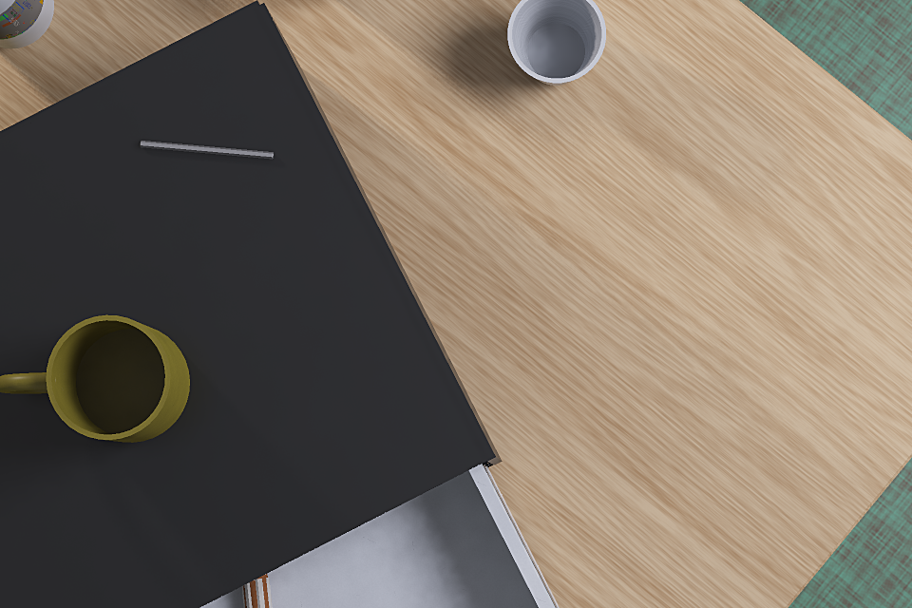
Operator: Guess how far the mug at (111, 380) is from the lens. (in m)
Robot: Looks like 1.63 m.
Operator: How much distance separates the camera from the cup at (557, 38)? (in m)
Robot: That's 1.89 m.
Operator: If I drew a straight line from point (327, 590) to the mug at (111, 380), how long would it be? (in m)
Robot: Approximately 0.20 m.
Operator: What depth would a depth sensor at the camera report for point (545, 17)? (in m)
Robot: It's 1.87 m away.
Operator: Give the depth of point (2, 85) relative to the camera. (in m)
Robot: Its depth is about 1.90 m.
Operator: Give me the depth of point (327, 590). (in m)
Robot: About 1.70 m from the camera.
